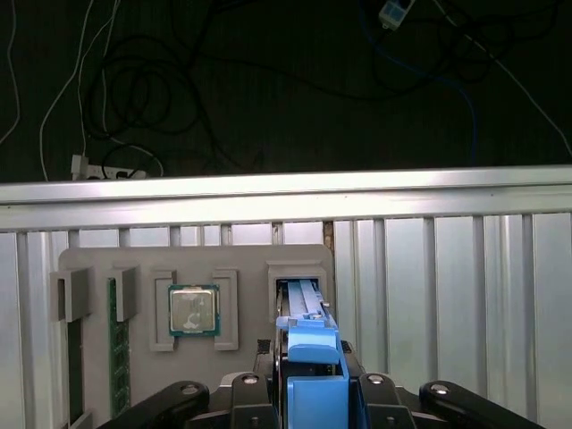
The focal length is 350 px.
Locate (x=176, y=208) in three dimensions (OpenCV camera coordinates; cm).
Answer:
(-8.5, -0.8, 27.5)

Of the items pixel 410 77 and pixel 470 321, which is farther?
pixel 410 77

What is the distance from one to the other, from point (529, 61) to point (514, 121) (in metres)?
0.194

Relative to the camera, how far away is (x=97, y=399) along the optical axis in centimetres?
26.7

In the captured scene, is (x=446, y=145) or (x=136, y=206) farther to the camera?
(x=446, y=145)

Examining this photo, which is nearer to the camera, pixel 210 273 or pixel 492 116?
pixel 210 273

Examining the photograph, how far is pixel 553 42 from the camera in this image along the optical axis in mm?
1107

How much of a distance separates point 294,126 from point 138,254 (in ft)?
2.952

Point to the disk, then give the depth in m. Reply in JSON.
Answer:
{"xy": [303, 299], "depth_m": 0.190}

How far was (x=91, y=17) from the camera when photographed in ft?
3.612

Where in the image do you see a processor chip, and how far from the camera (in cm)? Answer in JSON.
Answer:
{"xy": [194, 311], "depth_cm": 25.5}

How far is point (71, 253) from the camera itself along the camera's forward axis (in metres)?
0.267

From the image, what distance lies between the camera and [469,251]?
0.918 feet

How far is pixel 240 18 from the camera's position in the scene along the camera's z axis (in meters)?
1.090

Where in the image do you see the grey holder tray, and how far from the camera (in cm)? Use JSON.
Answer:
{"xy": [242, 258], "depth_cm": 26.8}

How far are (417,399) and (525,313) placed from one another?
231 mm

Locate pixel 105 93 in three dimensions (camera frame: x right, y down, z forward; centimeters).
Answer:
(-56.9, -39.6, 110.2)

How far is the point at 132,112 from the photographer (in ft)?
3.611

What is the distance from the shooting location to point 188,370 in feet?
0.878

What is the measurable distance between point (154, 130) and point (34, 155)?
0.392m
